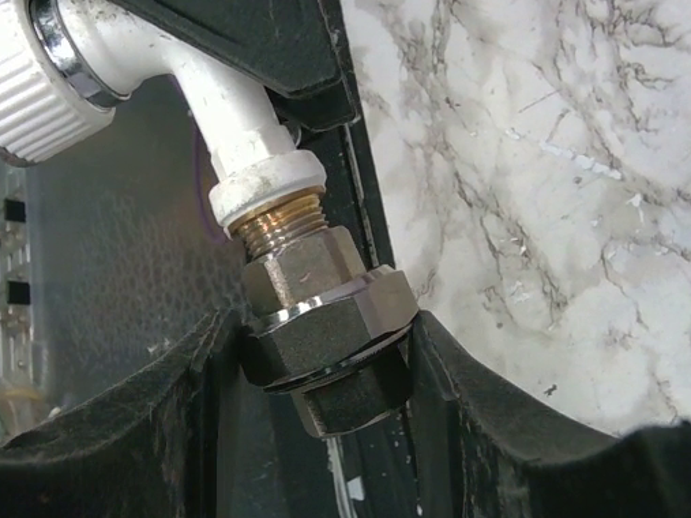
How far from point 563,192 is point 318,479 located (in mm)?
284

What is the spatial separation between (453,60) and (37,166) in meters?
0.606

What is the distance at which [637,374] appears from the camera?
353 mm

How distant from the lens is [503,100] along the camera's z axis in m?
0.422

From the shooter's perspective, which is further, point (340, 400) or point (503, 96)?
point (503, 96)

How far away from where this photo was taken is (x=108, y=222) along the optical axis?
0.684 metres

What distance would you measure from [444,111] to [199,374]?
0.385m

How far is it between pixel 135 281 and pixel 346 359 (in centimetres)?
56.9

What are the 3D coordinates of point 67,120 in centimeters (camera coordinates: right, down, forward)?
(-6.5, -3.2, 13.7)

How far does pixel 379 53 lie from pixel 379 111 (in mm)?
51

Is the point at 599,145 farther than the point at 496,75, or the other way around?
the point at 496,75

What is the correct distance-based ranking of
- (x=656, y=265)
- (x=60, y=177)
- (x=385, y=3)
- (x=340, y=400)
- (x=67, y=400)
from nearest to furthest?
(x=340, y=400)
(x=656, y=265)
(x=385, y=3)
(x=67, y=400)
(x=60, y=177)

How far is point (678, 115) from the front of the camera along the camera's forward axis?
1.167 feet

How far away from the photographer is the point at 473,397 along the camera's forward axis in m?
0.091

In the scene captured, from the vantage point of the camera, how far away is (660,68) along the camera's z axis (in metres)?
0.365

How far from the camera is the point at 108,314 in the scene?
0.663 m

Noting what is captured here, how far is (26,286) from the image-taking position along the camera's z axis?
774 millimetres

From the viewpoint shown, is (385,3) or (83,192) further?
(83,192)

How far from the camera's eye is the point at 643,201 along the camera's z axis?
1.187 feet

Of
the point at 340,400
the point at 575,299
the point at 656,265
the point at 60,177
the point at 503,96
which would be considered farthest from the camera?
the point at 60,177

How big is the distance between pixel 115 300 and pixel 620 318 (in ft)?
1.702

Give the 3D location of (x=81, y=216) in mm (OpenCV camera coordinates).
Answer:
(-322, -53, 719)

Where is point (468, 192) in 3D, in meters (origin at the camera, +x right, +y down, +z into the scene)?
(0.089, -0.048, 0.430)
